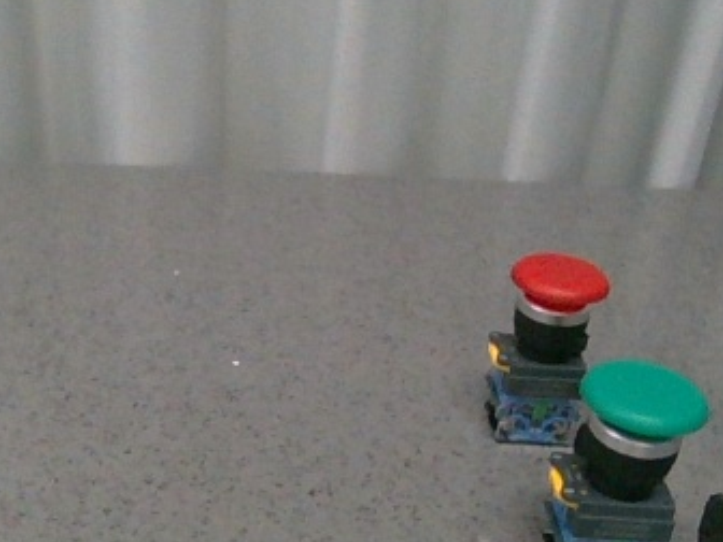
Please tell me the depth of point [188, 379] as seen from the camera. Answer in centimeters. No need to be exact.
about 40 cm
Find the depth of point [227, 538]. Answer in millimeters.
about 307 mm
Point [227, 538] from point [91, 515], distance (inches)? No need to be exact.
about 2 in
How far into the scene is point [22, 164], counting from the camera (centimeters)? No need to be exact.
about 67 cm
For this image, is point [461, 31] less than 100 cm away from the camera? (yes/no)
yes
